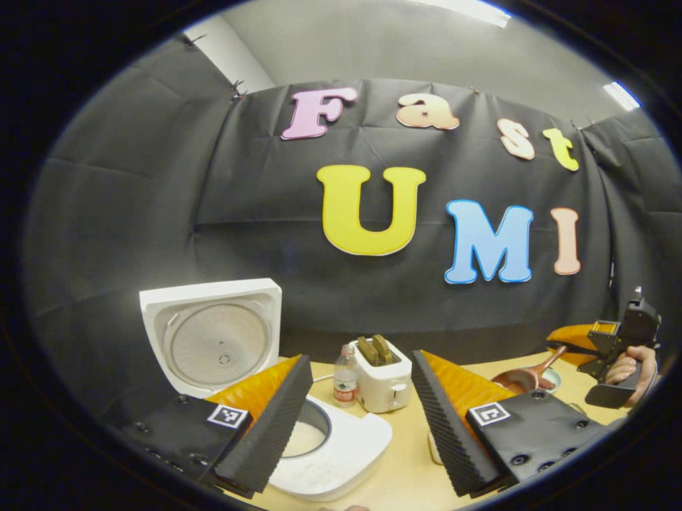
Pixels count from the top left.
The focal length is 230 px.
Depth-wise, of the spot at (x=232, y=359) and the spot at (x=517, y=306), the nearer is the spot at (x=232, y=359).
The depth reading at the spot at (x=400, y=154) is 73.3 centimetres.
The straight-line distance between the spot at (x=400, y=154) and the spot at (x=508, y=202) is 46.9 centimetres.
